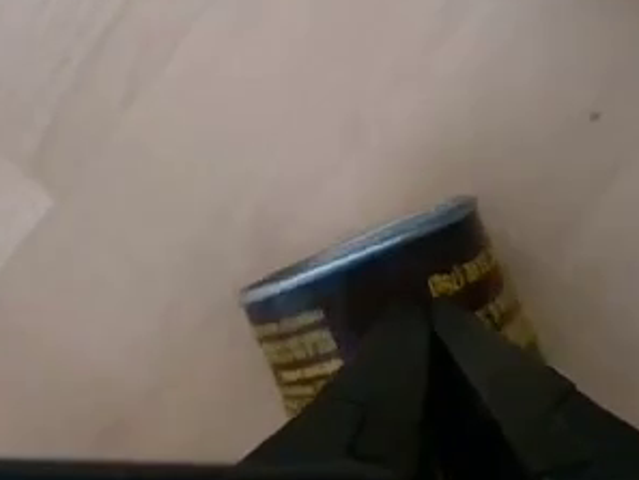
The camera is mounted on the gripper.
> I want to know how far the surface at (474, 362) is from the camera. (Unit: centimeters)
The surface at (474, 362) sits about 8.0 centimeters away.
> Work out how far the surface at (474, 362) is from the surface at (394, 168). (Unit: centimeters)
roughly 7.9 centimeters
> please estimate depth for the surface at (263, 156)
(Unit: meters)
That's 0.157 meters.
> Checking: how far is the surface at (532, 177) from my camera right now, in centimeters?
Close to 14.9 centimeters.
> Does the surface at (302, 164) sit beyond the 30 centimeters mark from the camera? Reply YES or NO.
NO.
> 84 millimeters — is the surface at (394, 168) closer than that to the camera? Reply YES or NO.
NO.
